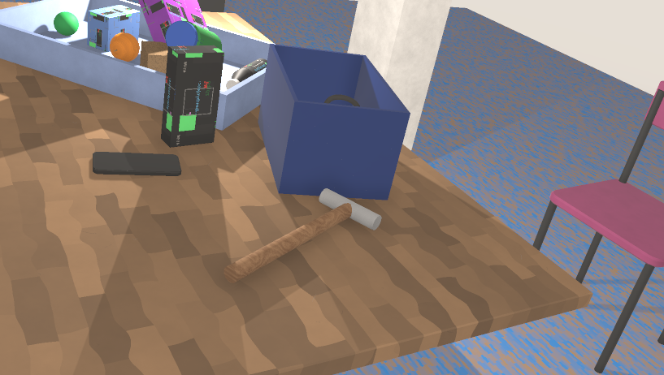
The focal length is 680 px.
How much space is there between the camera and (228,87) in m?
1.493

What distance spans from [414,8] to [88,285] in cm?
225.6

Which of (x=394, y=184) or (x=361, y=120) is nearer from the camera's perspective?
(x=361, y=120)

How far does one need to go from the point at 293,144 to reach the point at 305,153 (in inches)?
1.04

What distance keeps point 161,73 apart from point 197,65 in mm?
191

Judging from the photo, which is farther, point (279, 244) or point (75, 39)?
point (75, 39)

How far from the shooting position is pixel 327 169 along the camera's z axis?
116.4 cm

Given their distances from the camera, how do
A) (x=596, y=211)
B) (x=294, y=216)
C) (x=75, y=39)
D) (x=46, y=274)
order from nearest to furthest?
1. (x=46, y=274)
2. (x=294, y=216)
3. (x=75, y=39)
4. (x=596, y=211)

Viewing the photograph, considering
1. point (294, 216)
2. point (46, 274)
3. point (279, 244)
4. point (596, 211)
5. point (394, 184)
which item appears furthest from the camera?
point (596, 211)

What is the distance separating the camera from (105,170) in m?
1.109

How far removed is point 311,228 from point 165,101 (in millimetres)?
393

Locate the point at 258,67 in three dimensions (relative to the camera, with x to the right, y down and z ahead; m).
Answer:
(-0.170, -0.276, 1.564)

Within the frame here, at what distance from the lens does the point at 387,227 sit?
1134mm

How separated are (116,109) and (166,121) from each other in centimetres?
16.5

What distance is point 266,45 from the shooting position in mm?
1671

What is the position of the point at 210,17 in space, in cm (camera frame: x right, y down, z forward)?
(-36.7, -51.2, 204.7)

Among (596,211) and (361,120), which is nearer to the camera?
(361,120)

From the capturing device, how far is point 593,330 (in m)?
2.440

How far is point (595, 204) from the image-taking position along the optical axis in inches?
89.92

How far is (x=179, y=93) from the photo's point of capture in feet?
3.928

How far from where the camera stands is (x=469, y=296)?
1001mm

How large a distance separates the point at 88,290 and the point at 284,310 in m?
0.248

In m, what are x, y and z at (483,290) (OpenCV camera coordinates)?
(0.228, 0.156, 1.022)
